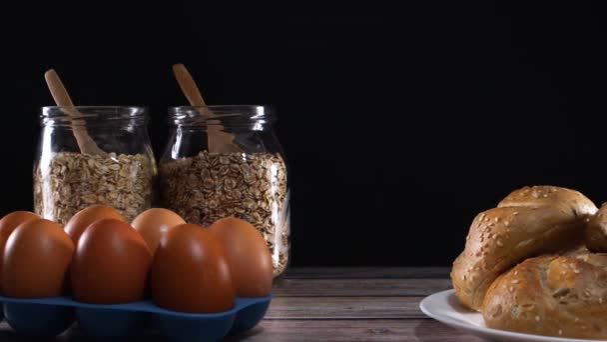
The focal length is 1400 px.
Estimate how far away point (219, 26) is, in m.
1.169
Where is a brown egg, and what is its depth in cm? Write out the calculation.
Pixel: (192, 272)
Endpoints: (171, 229), (210, 311)
Size in pixels = √((210 - 171)² + (311 - 229)²) = 91 px
Actual size ≈ 5.2 cm
Distance from the camera = focal length × actual size / size in pixels = 1400 × 5.2 / 91 = 80.0 cm
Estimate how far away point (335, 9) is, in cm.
117.2
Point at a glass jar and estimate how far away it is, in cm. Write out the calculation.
Pixel: (229, 172)
Endpoints: (173, 108), (289, 248)
Size in pixels = √((289 - 173)² + (248 - 108)²) = 182 px
Actual size ≈ 13.2 cm
Distance from the camera = focal length × actual size / size in pixels = 1400 × 13.2 / 182 = 101.5 cm
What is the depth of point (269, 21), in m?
1.172
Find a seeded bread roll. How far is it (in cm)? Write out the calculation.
Pixel: (518, 236)
Endpoints: (451, 280), (581, 194)
Size in pixels = √((581 - 451)² + (280 - 194)²) = 156 px
Actual size ≈ 9.9 cm
Distance from the camera = focal length × actual size / size in pixels = 1400 × 9.9 / 156 = 88.8 cm
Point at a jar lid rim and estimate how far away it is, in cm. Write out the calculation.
Pixel: (223, 112)
Endpoints: (169, 112), (274, 113)
Size in pixels = √((274 - 169)² + (113 - 112)²) = 105 px
Actual size ≈ 7.6 cm
Distance from the camera = focal length × actual size / size in pixels = 1400 × 7.6 / 105 = 101.3 cm
